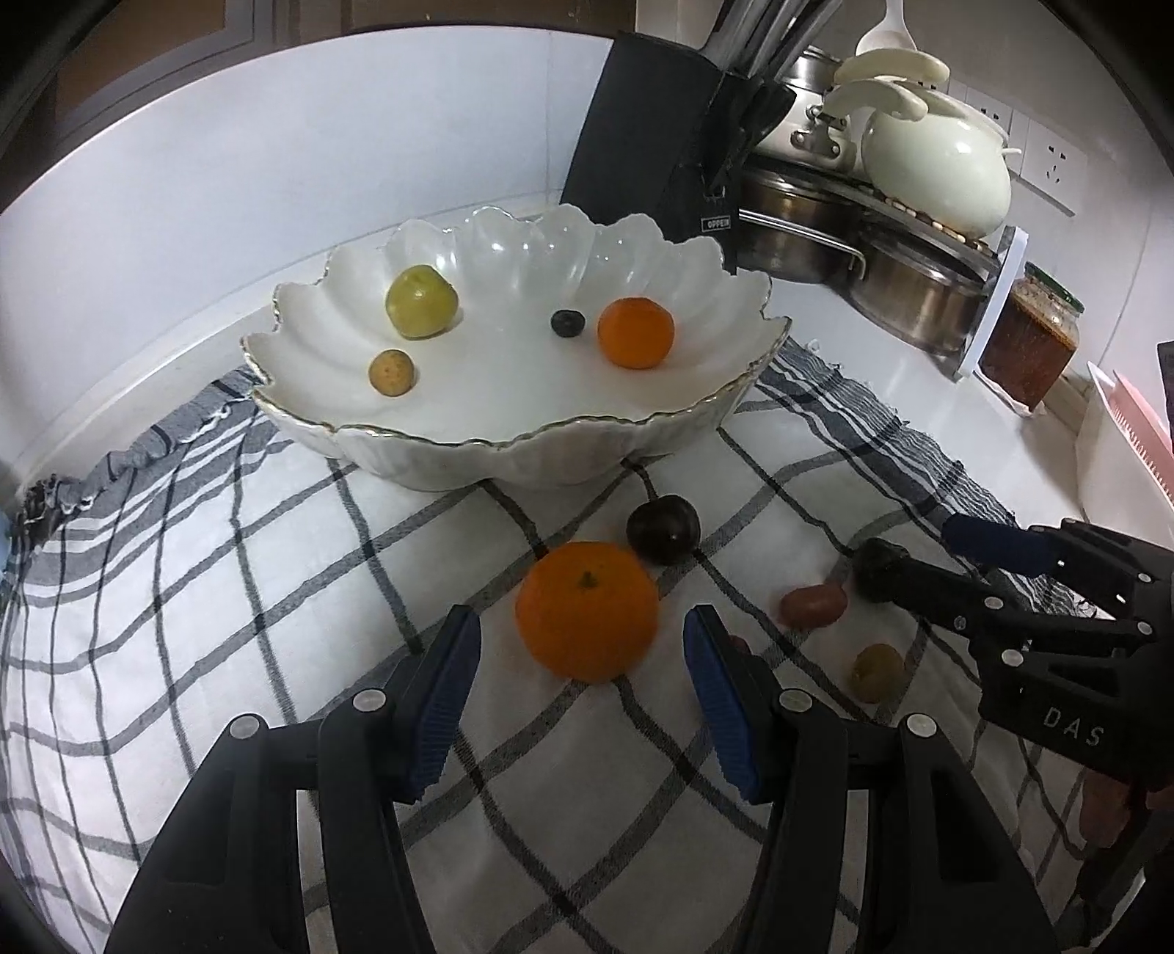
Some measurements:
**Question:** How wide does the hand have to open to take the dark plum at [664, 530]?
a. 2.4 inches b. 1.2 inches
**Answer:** b

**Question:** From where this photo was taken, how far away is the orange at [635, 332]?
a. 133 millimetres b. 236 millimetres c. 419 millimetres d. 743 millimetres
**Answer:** b

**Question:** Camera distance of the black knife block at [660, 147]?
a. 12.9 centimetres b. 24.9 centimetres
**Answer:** b

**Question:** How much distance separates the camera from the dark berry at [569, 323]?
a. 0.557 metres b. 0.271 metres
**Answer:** b

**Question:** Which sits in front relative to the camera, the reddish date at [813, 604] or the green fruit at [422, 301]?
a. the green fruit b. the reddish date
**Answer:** b

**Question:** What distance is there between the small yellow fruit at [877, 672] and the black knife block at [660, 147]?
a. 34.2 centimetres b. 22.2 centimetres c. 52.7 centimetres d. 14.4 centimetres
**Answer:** a

